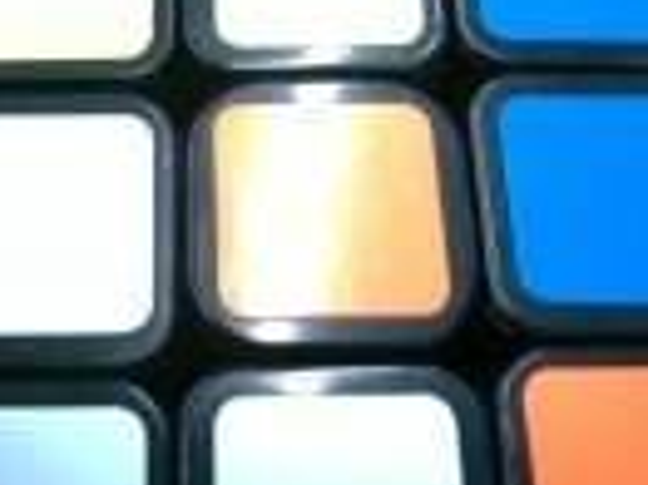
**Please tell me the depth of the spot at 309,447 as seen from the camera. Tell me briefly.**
7.1 centimetres or so.

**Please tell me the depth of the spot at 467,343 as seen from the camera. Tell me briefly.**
7.6 centimetres or so.

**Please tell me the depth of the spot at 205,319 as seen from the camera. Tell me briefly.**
7.4 centimetres or so.

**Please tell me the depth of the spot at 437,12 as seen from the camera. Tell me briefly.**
8.4 centimetres or so.

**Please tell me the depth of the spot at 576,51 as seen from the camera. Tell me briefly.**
8.4 centimetres or so.

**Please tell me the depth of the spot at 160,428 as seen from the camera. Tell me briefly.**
7.1 centimetres or so.

